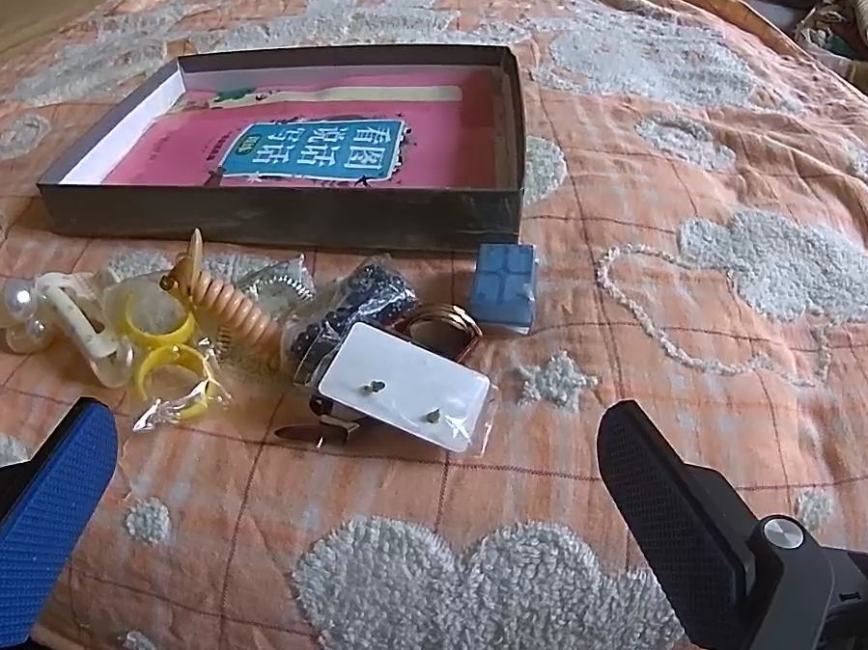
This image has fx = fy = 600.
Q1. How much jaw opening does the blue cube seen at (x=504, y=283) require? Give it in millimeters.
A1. 31 mm

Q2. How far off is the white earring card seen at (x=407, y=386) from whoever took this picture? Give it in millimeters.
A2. 233 mm

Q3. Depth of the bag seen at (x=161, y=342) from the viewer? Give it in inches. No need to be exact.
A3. 10 in

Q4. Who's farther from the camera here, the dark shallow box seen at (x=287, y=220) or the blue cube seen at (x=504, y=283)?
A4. The dark shallow box

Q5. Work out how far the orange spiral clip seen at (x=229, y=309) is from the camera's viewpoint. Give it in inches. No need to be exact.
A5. 11 in

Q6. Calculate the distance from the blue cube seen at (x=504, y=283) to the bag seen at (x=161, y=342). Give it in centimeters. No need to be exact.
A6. 16 cm

